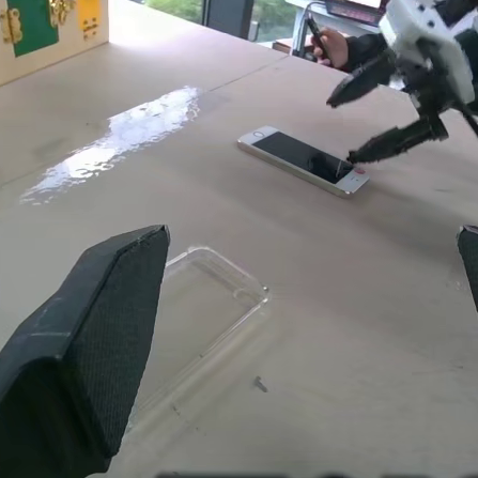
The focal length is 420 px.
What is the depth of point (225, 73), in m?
0.51
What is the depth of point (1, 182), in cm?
27.7
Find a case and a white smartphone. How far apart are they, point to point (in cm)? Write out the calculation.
Case: pixel (8, 20), depth ≈ 36.9 cm
White smartphone: pixel (268, 143), depth ≈ 38.3 cm
Difference across the image ≈ 25.6 cm
Depth difference = 38.3 − 36.9 = 1.4 cm
Straight-line distance = √(difference across the image² + depth difference²) = √(25.6² + 1.4²) = 25.6 cm
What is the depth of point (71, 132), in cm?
34.7
